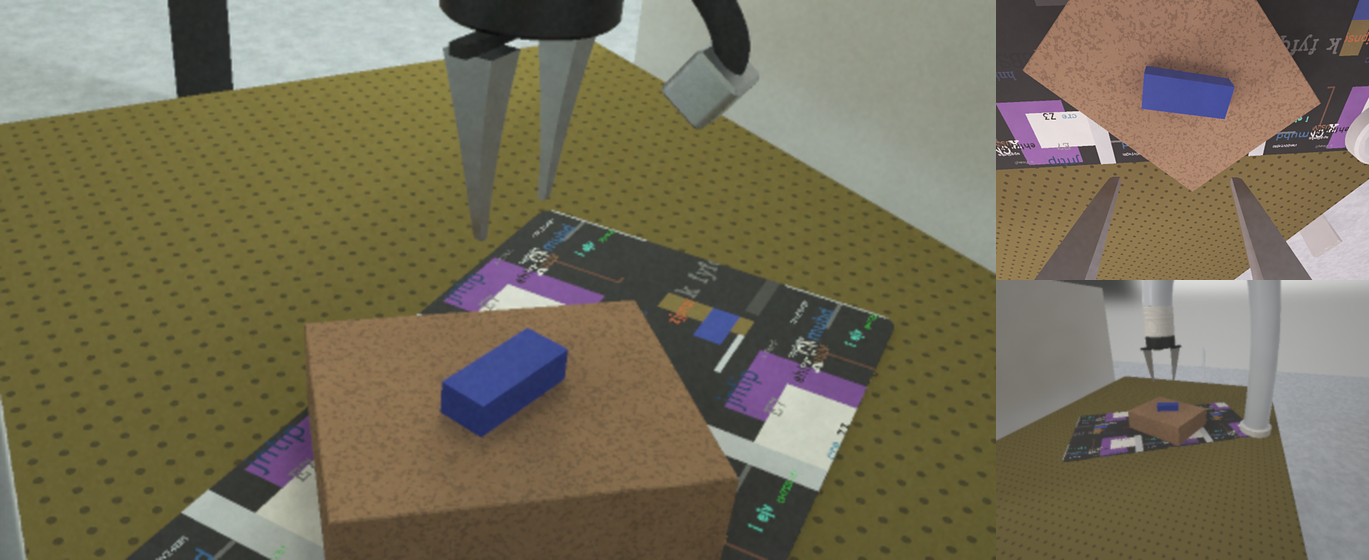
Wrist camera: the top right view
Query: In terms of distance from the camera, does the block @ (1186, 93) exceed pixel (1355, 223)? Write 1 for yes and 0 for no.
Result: 0
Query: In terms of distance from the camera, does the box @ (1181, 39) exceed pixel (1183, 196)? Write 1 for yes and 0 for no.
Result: 0
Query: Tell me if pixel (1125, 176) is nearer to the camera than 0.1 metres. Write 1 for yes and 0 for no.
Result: 0
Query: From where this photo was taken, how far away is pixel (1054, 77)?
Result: Around 162 millimetres.
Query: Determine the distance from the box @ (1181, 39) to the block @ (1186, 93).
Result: About 37 millimetres apart.
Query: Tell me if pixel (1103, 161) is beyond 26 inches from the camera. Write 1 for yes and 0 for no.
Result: 0
